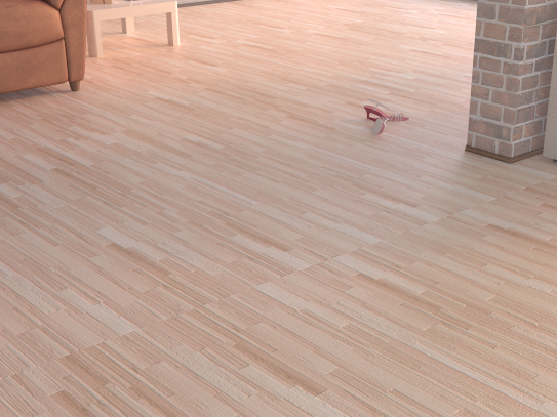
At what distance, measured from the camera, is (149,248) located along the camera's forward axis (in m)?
2.54

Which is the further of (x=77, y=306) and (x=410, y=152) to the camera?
(x=410, y=152)

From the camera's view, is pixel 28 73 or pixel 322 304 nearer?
pixel 322 304

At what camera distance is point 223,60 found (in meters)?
4.83

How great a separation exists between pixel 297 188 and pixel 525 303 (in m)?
1.01

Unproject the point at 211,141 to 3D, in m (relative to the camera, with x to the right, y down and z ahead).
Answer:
(-0.25, -0.25, 3.48)

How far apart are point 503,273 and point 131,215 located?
112 cm

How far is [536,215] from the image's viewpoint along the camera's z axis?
2.73 metres

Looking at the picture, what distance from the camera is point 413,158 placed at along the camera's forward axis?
3268mm

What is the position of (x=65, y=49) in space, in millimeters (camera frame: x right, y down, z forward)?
(-932, -692, 4116)

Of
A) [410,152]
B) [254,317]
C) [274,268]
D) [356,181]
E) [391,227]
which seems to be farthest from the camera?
[410,152]

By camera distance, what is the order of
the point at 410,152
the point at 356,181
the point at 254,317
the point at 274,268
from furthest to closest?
1. the point at 410,152
2. the point at 356,181
3. the point at 274,268
4. the point at 254,317

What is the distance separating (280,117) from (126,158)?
77 centimetres

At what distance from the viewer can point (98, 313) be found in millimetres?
2179

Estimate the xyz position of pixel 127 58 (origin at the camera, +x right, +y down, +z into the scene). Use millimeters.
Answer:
(-784, -777, 4881)

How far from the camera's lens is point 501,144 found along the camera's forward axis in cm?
322

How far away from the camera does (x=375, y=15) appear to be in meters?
6.13

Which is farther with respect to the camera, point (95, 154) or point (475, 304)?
point (95, 154)

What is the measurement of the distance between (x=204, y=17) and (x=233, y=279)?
13.1ft

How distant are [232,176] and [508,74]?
101 centimetres

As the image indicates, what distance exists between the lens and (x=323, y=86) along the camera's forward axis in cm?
429

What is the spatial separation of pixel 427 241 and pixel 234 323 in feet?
2.31

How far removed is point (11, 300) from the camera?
7.37 ft
